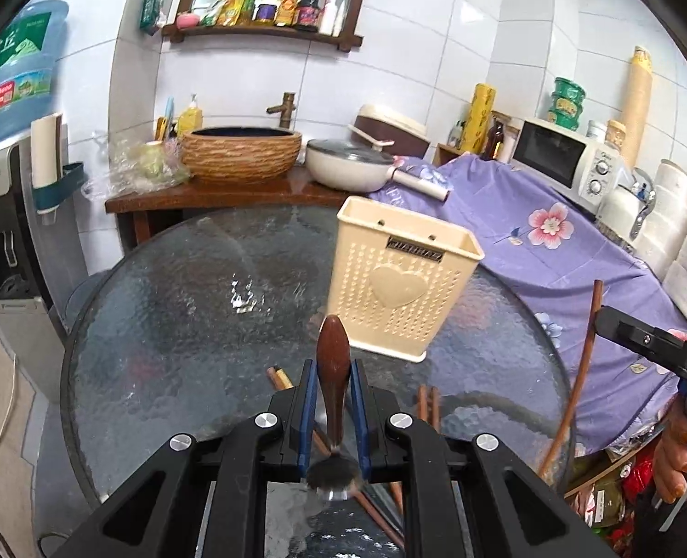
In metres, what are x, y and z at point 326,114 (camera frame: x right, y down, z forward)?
(-0.066, -0.687, 1.032)

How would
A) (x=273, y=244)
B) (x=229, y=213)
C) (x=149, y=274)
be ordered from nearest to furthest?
1. (x=149, y=274)
2. (x=273, y=244)
3. (x=229, y=213)

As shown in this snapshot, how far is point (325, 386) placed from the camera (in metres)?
0.12

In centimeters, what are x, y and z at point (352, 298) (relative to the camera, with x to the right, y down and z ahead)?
(0.9, 2.0, 29.7)

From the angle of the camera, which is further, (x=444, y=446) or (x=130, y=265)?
(x=130, y=265)

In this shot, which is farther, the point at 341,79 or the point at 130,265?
the point at 341,79

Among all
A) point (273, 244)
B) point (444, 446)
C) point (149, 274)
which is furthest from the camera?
point (273, 244)

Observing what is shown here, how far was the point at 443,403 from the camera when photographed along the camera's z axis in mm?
285

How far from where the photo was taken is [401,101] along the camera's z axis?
1.07m

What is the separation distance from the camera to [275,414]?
8.1 centimetres

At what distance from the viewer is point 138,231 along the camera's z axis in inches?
25.97

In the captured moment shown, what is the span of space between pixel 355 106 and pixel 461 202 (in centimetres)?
62.9

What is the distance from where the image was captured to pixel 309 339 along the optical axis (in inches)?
13.02

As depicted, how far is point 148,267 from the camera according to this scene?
0.38 meters

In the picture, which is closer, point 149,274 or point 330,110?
point 149,274

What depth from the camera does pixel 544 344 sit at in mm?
409

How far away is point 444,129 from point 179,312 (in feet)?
4.52

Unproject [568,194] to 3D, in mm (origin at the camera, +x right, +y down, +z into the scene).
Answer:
(771, -303, 707)

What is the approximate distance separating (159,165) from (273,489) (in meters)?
0.83

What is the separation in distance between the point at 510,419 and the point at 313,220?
54.4cm

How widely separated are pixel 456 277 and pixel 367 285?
0.09 metres

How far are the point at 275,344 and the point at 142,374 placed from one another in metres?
0.16

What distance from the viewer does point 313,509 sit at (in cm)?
17.1
